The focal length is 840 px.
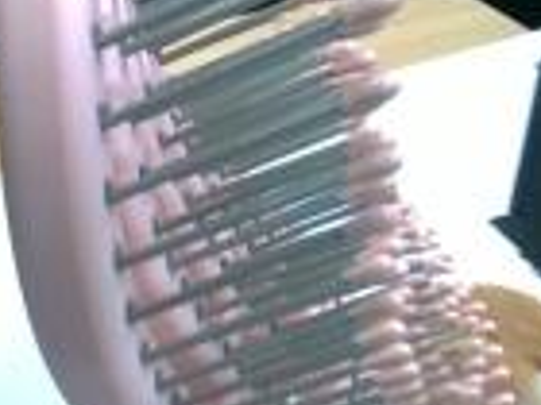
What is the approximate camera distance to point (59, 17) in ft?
0.174

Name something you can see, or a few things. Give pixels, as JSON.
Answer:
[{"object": "pink hairbrush", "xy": [206, 144]}]

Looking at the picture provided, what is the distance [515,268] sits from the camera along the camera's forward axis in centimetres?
36.0

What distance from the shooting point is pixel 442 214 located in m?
0.374

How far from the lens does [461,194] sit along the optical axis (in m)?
0.390

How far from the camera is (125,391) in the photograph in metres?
0.064

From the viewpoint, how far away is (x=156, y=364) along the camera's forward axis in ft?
0.198

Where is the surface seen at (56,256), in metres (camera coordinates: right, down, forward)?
(-0.015, 0.004, 0.057)

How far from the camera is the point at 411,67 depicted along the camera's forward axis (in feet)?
1.554

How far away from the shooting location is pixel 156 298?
57 millimetres
